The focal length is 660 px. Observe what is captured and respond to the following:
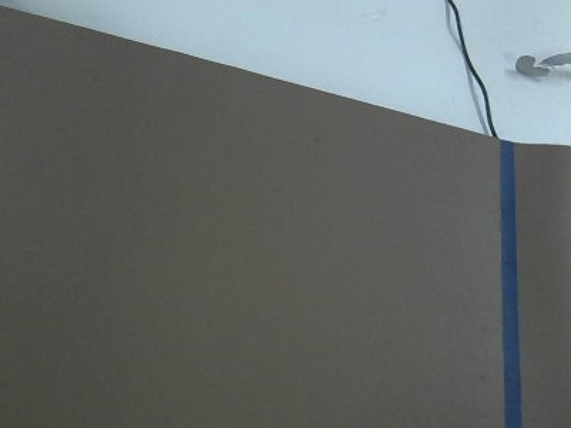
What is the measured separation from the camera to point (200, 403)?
1.130ft

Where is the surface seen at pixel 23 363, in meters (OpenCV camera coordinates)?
(-0.131, 0.075, 0.340)

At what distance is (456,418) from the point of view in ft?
1.197

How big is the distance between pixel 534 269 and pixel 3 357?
0.318 meters

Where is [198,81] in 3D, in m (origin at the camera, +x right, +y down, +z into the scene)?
(-0.057, -0.088, 0.448)

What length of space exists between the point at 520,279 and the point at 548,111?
271 millimetres

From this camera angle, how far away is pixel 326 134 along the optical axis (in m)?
0.447

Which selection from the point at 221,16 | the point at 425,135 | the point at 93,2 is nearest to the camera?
the point at 425,135

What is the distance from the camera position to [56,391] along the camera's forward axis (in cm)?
33.5

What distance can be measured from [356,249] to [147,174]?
0.135 metres

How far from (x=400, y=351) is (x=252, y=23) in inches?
13.60

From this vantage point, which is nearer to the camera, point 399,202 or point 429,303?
point 429,303

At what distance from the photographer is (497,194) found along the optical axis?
17.67 inches

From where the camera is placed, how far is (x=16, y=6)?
0.536 meters

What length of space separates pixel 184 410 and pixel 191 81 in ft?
0.710

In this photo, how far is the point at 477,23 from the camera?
2.139ft

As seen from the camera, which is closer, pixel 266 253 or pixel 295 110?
pixel 266 253

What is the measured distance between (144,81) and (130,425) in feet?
0.721

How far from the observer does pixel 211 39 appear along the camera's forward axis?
58.0 cm

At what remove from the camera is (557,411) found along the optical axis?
0.378 metres

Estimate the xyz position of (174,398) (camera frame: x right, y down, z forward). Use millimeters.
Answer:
(-57, 95, 344)

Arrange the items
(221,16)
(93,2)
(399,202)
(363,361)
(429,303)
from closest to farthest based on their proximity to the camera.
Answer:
(363,361), (429,303), (399,202), (93,2), (221,16)

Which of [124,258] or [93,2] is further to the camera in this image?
[93,2]
